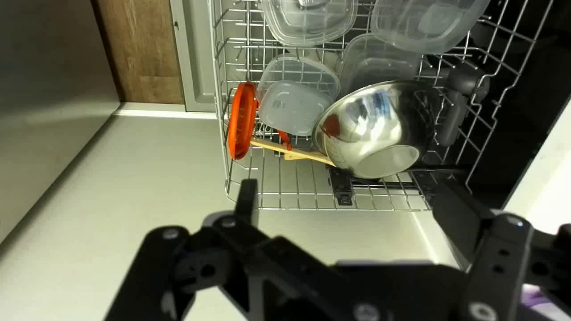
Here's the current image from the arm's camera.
When the surface at column 345, row 145 and the surface at column 278, row 162 are compared by camera distance, the farther is the surface at column 278, row 162.
From the viewpoint of this photo, the surface at column 188, row 72 is 1.06 metres away.
The red lid located at column 242, row 120 appears at a camera distance of 0.67 metres.
Between the red lid located at column 242, row 120 and the surface at column 275, row 73, the distance is 0.12 metres.
The depth of the surface at column 275, row 73 is 0.67 metres.
